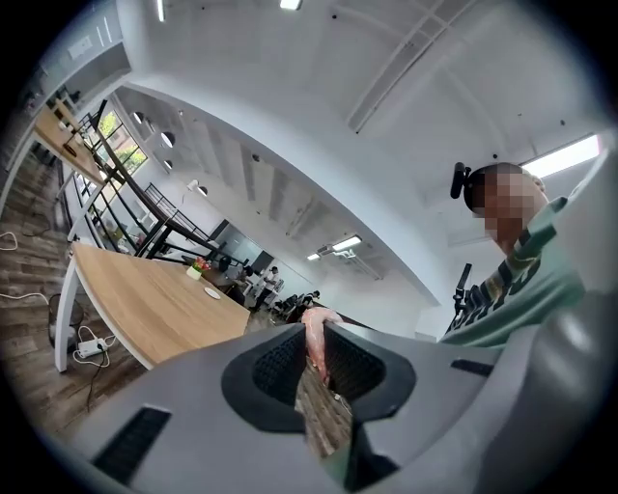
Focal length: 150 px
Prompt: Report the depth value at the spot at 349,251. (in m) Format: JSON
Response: {"answer_m": 3.78}

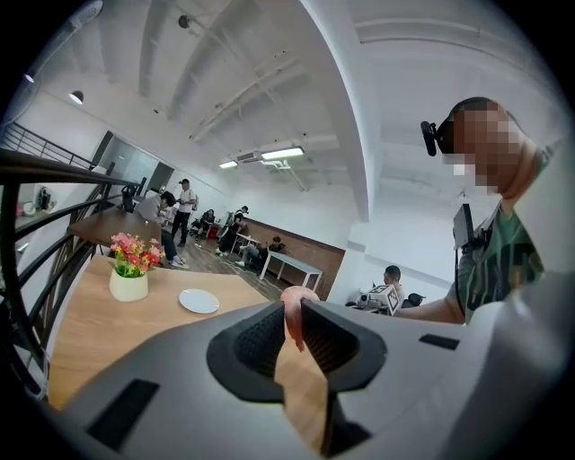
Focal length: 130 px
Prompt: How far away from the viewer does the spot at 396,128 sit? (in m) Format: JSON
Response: {"answer_m": 1.58}

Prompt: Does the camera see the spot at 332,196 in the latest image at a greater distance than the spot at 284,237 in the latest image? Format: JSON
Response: {"answer": false}

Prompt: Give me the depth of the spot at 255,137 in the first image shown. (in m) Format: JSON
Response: {"answer_m": 1.31}

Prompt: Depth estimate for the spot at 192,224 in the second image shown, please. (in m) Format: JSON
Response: {"answer_m": 4.52}

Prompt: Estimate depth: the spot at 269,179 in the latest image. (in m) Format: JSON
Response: {"answer_m": 5.02}

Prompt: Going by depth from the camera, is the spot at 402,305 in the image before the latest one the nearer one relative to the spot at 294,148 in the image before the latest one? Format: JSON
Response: {"answer": false}

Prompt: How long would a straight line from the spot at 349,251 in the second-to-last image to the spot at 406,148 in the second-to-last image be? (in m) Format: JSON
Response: {"answer_m": 2.66}

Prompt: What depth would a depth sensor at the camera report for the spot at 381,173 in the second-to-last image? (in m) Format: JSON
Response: {"answer_m": 1.80}

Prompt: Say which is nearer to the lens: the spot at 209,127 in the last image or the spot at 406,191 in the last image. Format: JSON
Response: {"answer": "spot at 406,191 in the last image"}

